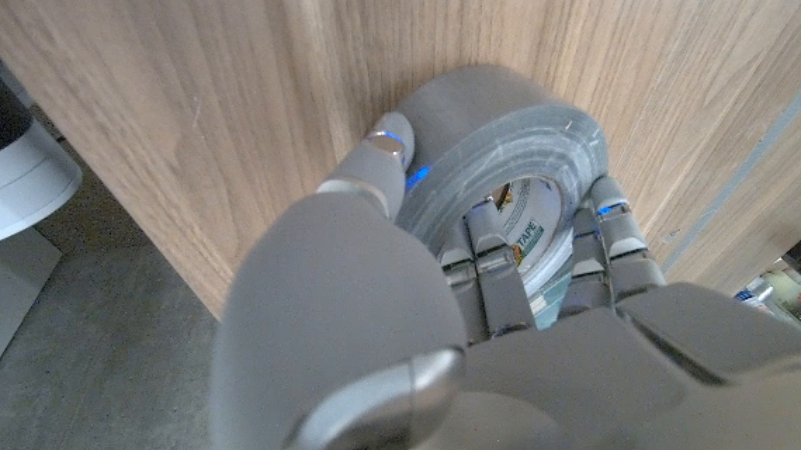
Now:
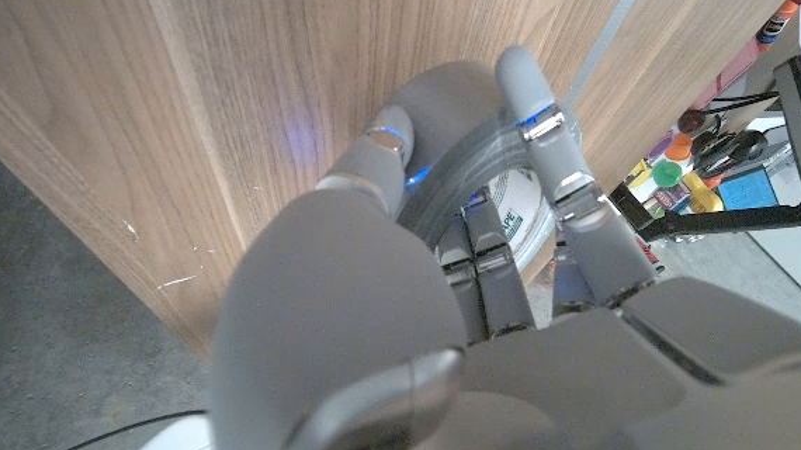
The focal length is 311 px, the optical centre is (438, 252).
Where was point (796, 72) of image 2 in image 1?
out of view
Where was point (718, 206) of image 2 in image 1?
out of view
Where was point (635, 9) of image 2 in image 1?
out of view
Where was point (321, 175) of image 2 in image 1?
hidden
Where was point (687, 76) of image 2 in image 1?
out of view
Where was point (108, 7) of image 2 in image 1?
[305, 161]
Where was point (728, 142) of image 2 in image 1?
out of view
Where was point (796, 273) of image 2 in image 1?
out of view
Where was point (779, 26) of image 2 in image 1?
out of view
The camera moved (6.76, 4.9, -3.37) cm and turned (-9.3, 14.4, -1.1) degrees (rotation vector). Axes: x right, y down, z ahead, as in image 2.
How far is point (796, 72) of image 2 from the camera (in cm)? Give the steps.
In image 1: out of view, so can't triangulate
Estimated depth ≈ 42.7 cm
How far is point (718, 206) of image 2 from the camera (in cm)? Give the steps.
In image 1: out of view, so can't triangulate
Estimated depth ≈ 104.3 cm
